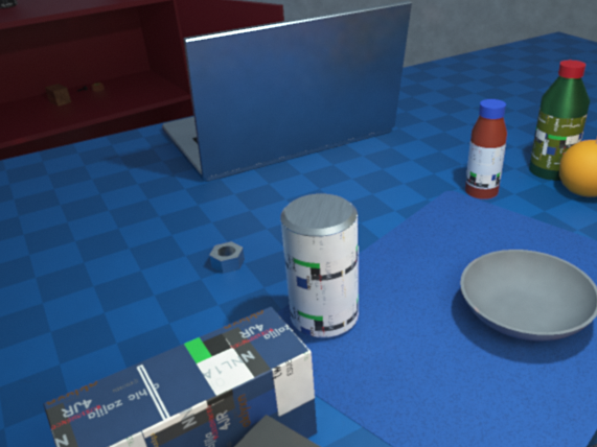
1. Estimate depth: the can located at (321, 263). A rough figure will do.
0.49 metres.
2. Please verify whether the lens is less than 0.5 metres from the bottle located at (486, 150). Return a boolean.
False
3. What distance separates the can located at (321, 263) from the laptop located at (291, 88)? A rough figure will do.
Close to 0.37 metres.
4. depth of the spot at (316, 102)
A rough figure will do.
Estimated at 0.82 metres.
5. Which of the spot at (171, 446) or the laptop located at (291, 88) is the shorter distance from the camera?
The spot at (171, 446) is closer to the camera.
